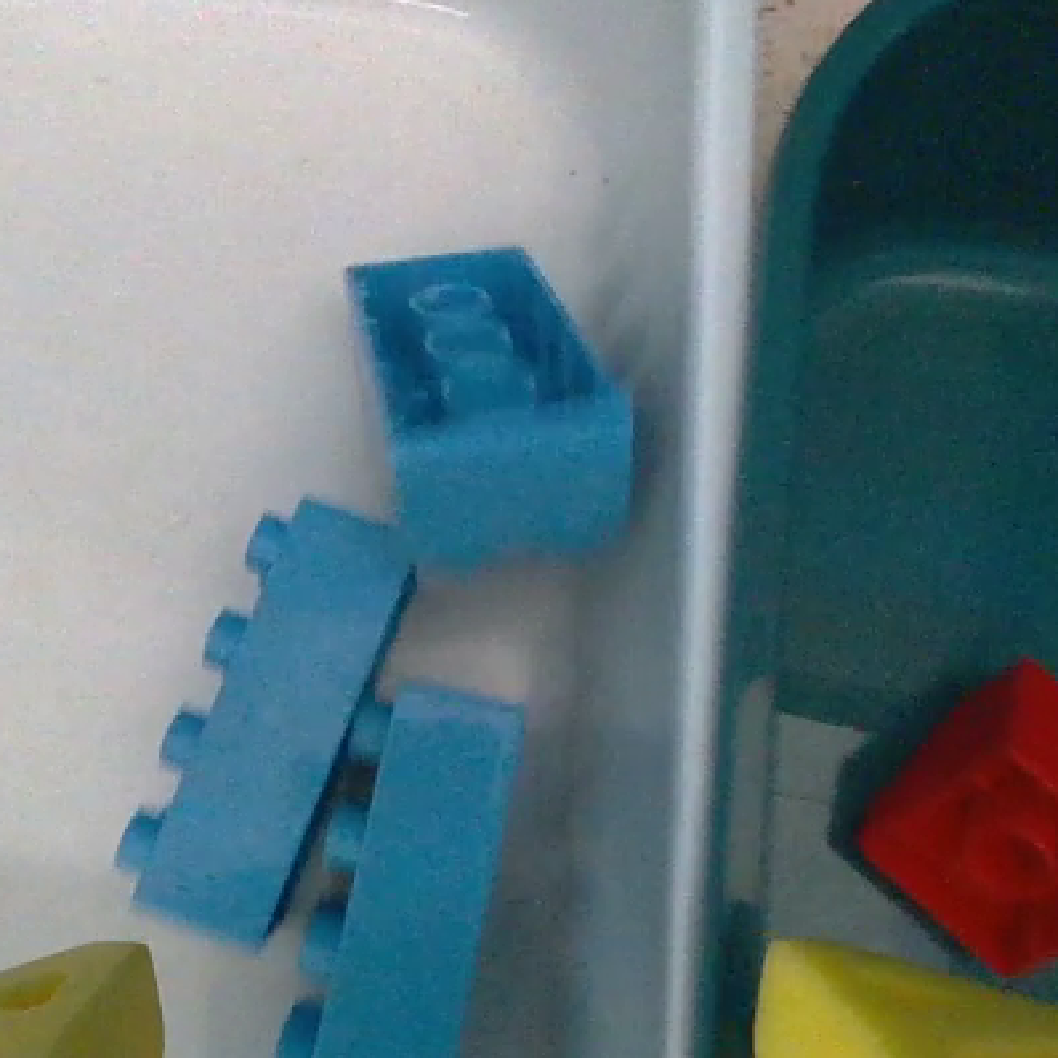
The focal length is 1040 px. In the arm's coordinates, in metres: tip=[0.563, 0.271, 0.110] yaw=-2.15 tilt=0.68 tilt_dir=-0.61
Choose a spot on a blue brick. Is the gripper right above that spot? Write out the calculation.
Blue brick: at (506, 416)
Going straight down, the gripper lands at: (448, 941)
Error right in the image ≈ 0.009 m
Error up in the image ≈ 0.069 m
Image right, in the arm's axes = (cos(yaw), sin(yaw)) = (cos(-2.15), sin(-2.15)) = (-0.547, -0.837)
Image up, in the arm's axes = (-sin(yaw), cos(yaw)) = (0.837, -0.547)
Move = error right × image right + error up × image up = 0.009 × (-0.547, -0.837) + 0.069 × (0.837, -0.547) = (0.053, -0.045) m
Target = tip + move = (0.563, 0.271) + (0.053, -0.045) = (0.616, 0.226) m
Distance to move = √(0.053² + (-0.045)²) = 0.070 m
Lined up (within 0.02 m)? 0.070 ≥ 0.02, so no
